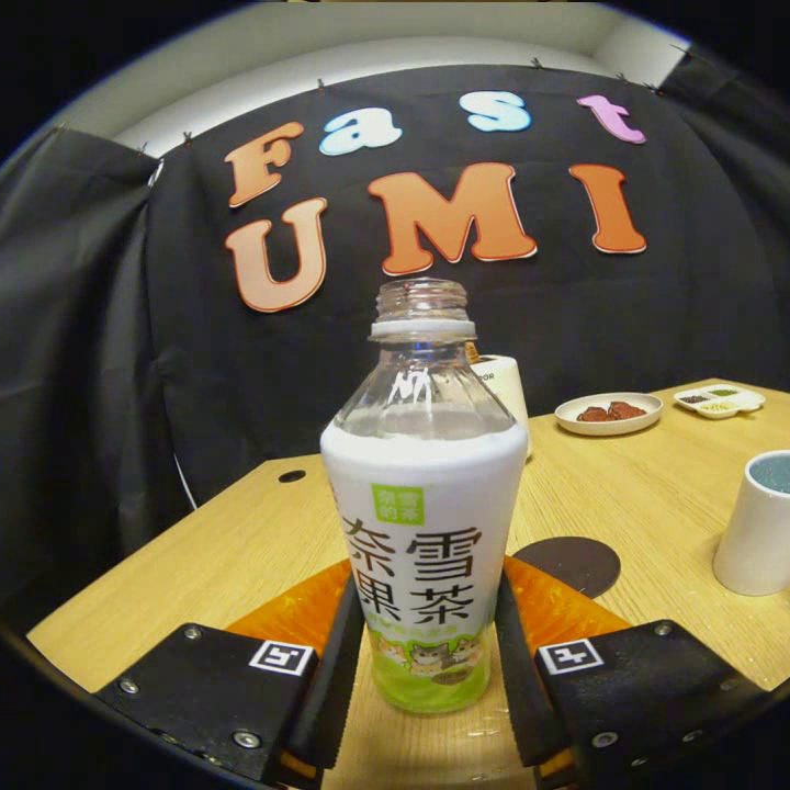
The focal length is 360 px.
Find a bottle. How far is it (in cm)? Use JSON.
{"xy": [424, 442], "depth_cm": 8.1}
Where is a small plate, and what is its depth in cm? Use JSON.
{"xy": [594, 429], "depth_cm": 48.4}
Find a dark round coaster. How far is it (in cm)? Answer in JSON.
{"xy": [579, 561], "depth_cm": 23.3}
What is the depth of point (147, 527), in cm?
63.0
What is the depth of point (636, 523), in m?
0.261
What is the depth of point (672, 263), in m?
0.666
